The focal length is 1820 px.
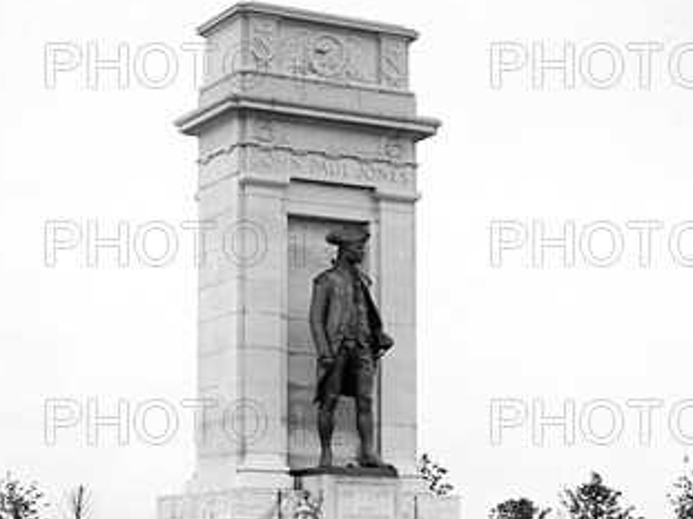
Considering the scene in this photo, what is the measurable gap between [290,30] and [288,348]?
503 centimetres

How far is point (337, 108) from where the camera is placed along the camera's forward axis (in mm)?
28672

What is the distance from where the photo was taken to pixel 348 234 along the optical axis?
91.6 feet

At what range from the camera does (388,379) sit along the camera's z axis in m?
29.0

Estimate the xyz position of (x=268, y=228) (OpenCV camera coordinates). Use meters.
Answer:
(-1.20, -0.48, 28.08)

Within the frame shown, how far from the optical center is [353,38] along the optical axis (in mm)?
29376

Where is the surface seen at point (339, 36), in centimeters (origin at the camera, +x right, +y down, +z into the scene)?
(-11, -355, 2924)

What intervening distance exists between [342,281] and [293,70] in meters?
3.57

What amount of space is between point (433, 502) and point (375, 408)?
1843 millimetres

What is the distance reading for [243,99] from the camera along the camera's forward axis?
27920 mm

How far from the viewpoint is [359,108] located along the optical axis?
1139 inches

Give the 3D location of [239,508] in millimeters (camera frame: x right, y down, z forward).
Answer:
(-1557, 3638, 26467)

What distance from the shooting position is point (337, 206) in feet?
95.0

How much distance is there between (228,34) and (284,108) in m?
1.62

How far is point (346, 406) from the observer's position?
28551mm

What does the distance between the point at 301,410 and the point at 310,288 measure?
1933mm

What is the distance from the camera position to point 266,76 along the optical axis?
28.2 meters

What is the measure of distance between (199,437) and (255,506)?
2.18m
